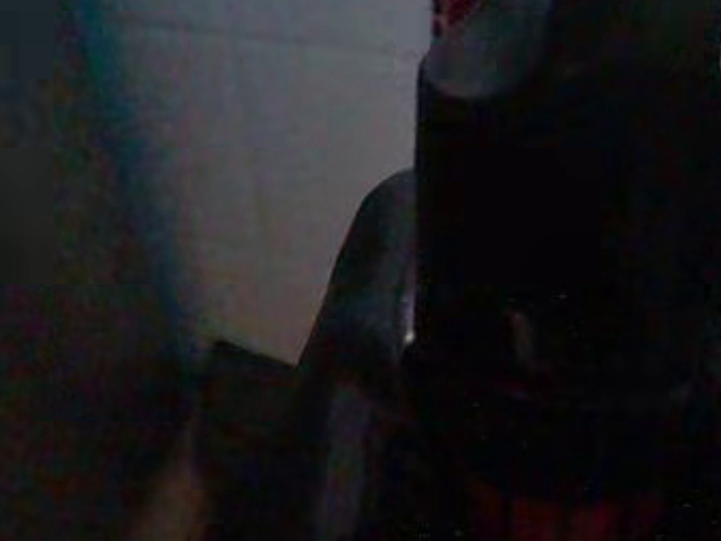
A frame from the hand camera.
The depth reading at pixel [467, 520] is 69 mm.
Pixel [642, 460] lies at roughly 63 mm from the camera.
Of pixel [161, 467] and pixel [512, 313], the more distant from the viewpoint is pixel [161, 467].
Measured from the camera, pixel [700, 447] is 65 mm away.
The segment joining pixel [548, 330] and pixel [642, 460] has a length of 13 mm.
